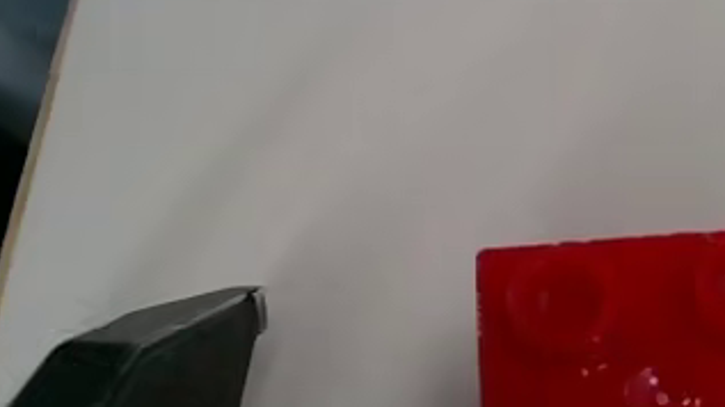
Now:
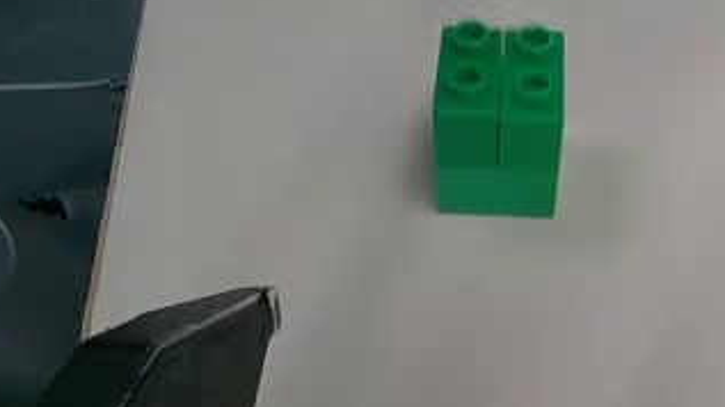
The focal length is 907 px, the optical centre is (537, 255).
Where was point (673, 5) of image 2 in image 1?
out of view
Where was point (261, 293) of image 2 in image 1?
on the gripper
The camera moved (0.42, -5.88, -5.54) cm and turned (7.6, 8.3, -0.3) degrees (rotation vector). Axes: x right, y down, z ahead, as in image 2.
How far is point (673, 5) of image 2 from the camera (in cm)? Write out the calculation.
Match in image 1: out of view, so can't triangulate
Depth: about 27.8 cm
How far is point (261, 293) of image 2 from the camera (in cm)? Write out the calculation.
Match in image 1: it moves with the camera, so can't triangulate
Depth: about 10.0 cm
